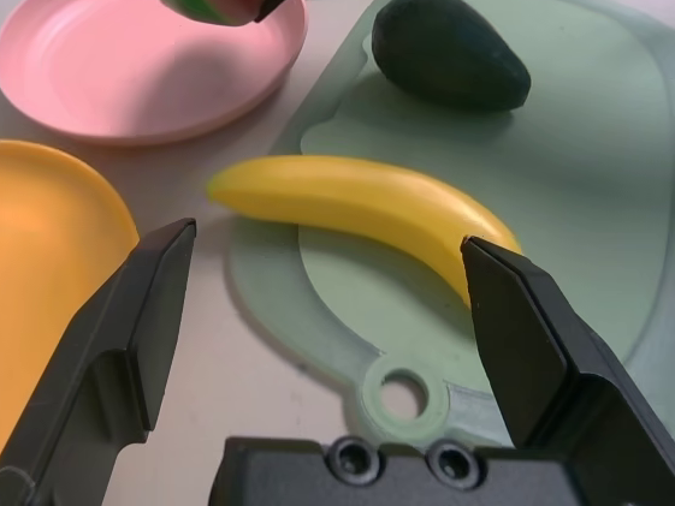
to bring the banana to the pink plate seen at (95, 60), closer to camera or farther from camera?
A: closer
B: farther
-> B: farther
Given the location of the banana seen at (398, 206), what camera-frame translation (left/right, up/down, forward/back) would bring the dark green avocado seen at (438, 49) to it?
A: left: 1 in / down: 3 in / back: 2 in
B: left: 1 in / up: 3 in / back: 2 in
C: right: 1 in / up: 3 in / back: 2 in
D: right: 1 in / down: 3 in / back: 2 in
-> A: left: 1 in / down: 3 in / back: 2 in
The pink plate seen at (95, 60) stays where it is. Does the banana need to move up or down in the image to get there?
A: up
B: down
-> A: up
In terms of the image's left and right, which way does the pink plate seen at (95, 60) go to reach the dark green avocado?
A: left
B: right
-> B: right
